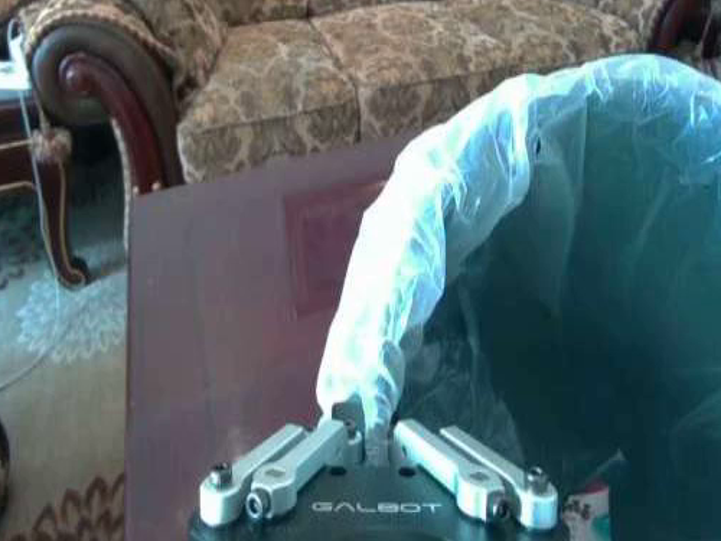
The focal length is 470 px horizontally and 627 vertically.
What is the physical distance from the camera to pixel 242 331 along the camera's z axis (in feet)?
2.16

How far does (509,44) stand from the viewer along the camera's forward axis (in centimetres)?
156.8

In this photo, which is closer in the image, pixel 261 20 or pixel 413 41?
pixel 413 41

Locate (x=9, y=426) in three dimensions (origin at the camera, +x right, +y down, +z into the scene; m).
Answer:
(-0.905, 0.301, 1.161)

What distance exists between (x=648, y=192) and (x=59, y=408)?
53.66 inches

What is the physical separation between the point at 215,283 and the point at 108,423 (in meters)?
0.67

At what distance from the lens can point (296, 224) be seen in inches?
32.54

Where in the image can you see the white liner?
[548,181]

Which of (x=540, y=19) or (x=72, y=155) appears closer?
(x=72, y=155)

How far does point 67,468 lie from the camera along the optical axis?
1091 mm

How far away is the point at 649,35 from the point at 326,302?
1.53 meters

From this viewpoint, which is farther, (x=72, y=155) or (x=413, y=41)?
(x=413, y=41)

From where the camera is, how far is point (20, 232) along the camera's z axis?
5.317 ft

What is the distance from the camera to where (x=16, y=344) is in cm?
133.0

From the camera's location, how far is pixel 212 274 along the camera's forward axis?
2.435 feet

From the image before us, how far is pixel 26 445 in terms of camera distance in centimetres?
113.0

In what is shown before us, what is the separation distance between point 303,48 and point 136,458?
120.0 centimetres

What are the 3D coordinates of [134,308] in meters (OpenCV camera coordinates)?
(-0.345, 0.042, 0.699)
